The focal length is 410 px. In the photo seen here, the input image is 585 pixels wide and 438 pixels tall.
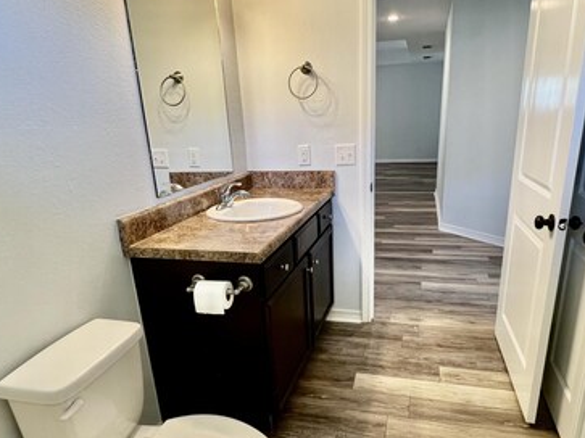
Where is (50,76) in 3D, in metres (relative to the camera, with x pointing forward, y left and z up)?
(1.29, 0.70, 0.41)

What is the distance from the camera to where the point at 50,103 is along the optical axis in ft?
4.21

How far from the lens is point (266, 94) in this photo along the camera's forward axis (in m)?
2.47

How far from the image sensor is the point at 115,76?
61.3 inches

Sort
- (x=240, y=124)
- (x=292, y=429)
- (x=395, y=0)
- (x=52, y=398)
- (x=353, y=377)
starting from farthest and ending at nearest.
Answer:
(x=395, y=0), (x=240, y=124), (x=353, y=377), (x=292, y=429), (x=52, y=398)

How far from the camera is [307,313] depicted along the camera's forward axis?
6.72ft

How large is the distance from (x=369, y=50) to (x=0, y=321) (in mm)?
2029

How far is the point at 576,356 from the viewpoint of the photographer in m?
1.50

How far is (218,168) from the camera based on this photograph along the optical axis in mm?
2251

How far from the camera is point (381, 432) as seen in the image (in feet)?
5.67

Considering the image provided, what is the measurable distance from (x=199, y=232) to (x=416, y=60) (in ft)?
27.8

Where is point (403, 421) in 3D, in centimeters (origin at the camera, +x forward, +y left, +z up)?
(178, -51, -93)

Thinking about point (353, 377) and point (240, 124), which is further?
point (240, 124)

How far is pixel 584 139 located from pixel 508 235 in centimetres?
75

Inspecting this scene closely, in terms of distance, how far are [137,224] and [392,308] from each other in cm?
189

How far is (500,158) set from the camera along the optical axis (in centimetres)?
391

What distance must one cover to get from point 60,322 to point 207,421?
0.55 meters

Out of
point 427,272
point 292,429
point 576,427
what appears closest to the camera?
point 576,427

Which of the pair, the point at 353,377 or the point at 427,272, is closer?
the point at 353,377

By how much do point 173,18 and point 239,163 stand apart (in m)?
0.81

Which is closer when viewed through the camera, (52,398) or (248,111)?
(52,398)

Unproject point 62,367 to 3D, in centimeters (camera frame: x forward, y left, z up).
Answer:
(109, 61, -40)

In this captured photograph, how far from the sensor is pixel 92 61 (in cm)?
146
